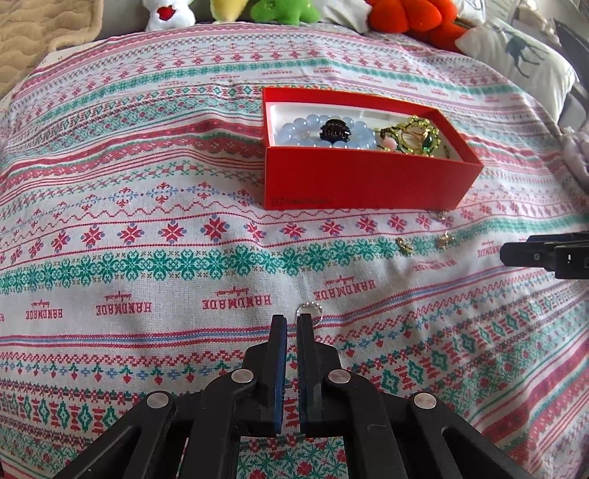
[request] which is nearer, the spot at pixel (177, 352) or the spot at pixel (173, 63)
[reply] The spot at pixel (177, 352) sits closer.
[request] Along the viewing direction, how far away is the spot at pixel (225, 469)?
[reply] Roughly 4.2 cm from the viewpoint.
[request] camera distance: the spot at pixel (285, 180) less than the spot at pixel (161, 329)?
[reply] no
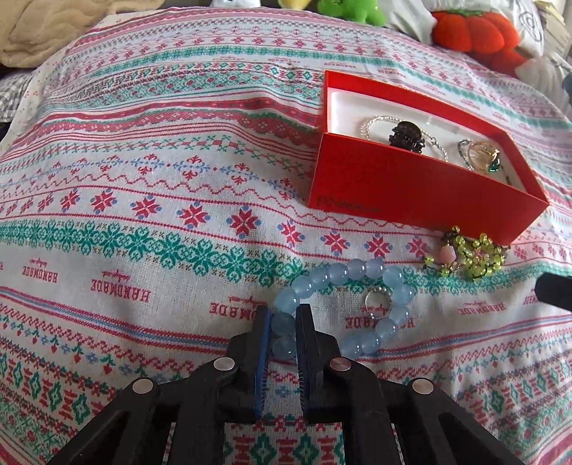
[request] which is nearer, the spot at pixel (455, 211) or the spot at pixel (430, 124)
[reply] The spot at pixel (455, 211) sits closer.
[request] Along the viewing direction, how far away is the spot at pixel (391, 61)?
[reply] Roughly 28.4 cm from the viewpoint.
[request] camera distance: the spot at pixel (490, 331) less than the spot at pixel (399, 385)?
[reply] no
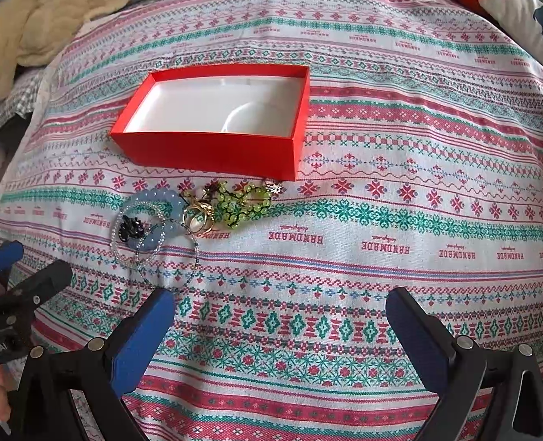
[request] which is nearer, the spot at pixel (234, 185) or the spot at pixel (266, 359)
[reply] The spot at pixel (266, 359) sits closer.
[request] Along the viewing direction, how far away is the spot at pixel (393, 25)?
[reply] Roughly 27.0 cm from the viewpoint.
[request] camera distance: the spot at pixel (165, 21) less than the spot at pixel (249, 66)?
[reply] no
